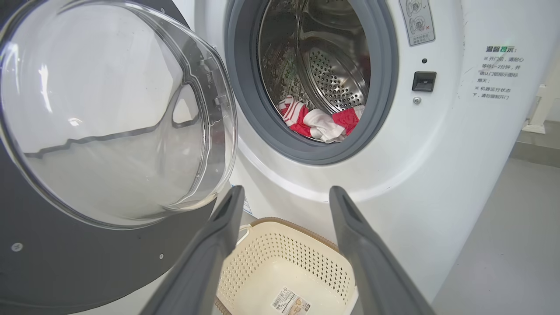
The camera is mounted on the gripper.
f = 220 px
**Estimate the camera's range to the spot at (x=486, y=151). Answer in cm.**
21.9 centimetres

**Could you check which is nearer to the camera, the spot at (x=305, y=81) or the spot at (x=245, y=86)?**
the spot at (x=245, y=86)

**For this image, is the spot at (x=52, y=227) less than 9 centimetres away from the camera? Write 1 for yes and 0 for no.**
0

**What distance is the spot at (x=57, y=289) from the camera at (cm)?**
19.0 centimetres

